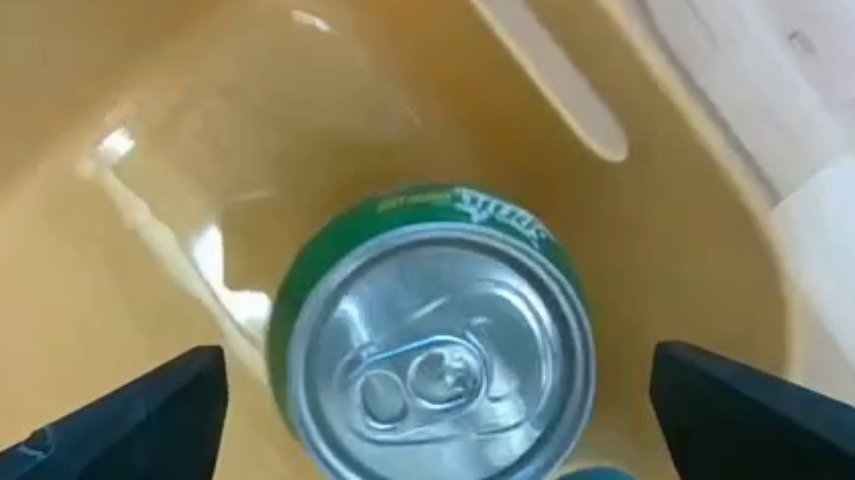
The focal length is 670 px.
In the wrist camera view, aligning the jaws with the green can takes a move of 0.4 cm to the left and 0.2 cm up.
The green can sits 11.5 cm from the camera.
